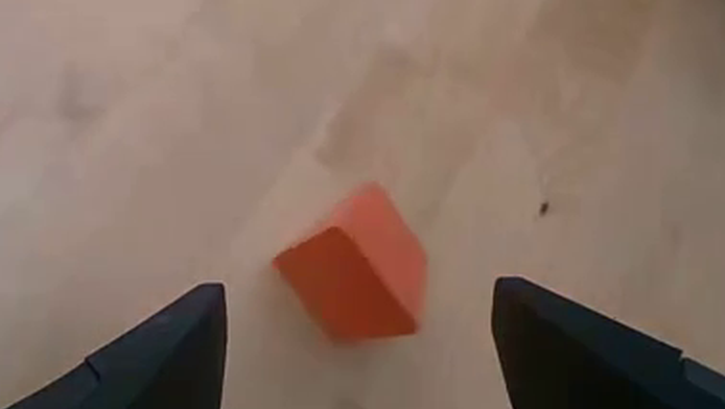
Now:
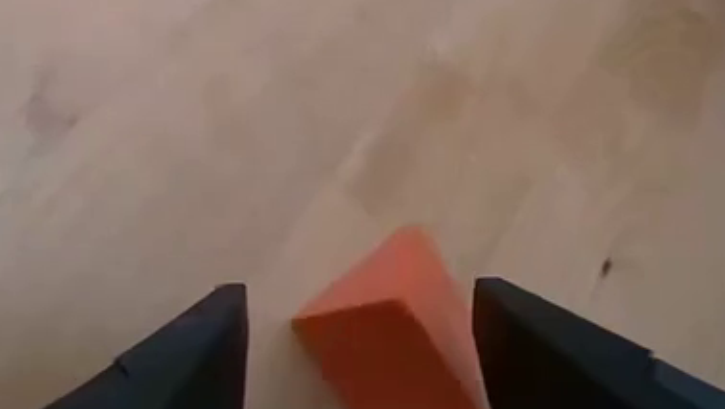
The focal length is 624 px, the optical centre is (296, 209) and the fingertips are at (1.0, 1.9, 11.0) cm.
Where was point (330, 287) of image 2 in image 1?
[303, 232]
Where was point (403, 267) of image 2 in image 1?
[363, 215]
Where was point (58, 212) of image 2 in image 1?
[87, 186]
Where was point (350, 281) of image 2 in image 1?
[318, 227]
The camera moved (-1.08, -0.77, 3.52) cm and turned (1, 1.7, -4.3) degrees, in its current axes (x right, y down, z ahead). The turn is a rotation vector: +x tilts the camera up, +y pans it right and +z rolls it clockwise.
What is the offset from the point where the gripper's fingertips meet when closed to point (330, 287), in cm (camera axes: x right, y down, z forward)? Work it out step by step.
In image 1: (303, 232)
Lens distortion: small
Without the rotation = (303, 232) rotated by (-1, -1.7, 4.3) degrees = (282, 243)
Disparity in x = 282 − 330 = -48 px
Pixels from centre = 282 − 296 = -14 px
Depth = (focal length × move right − pixels from centre × move ahead) ÷ disparity = (624 × (-1.08) − (-14) × 3.52) ÷ (-48) = (-673.92 − (-49.28)) ÷ (-48) = -624.64 ÷ (-48) = 13.0 cm
Right of the camera = (x − centre x) × depth ÷ focal length = (330 − 296) × 13.0 ÷ 624 = 0.7 cm
Down from the camera = (y − centre y) × depth ÷ focal length = (287 − 209) × 13.0 ÷ 624 = 1.6 cm
Offset = (right, down, depth) − fingertips = (0.7, 1.6, 13.0) − (1.0, 1.9, 11.0) = (-0.3, -0.3, 2.0) cm
Between the fingers? no
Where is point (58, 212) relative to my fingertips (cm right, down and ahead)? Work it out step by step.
In image 1: (87, 186)
Lens distortion: small
Without the rotation = (87, 186) rotated by (-1, -1.7, 4.3) degrees = (68, 180)
Disparity in y = 180 − 212 = -32 px
Pixels from centre = 180 − 209 = -29 px
Depth = (focal length × move down − pixels from centre × move ahead) ÷ disparity = (624 × (-0.77) − (-29) × 3.52) ÷ (-32) = (-480.48 − (-102.08)) ÷ (-32) = -378.4 ÷ (-32) = 11.8 cm
Right of the camera = (x − centre x) × depth ÷ focal length = (58 − 296) × 11.8 ÷ 624 = -4.5 cm
Down from the camera = (y − centre y) × depth ÷ focal length = (212 − 209) × 11.8 ÷ 624 = 0.1 cm
Offset = (right, down, depth) − fingertips = (-4.5, 0.1, 11.8) − (1.0, 1.9, 11.0) = (-5.5, -1.8, 0.8) cm
Between the fingers? no
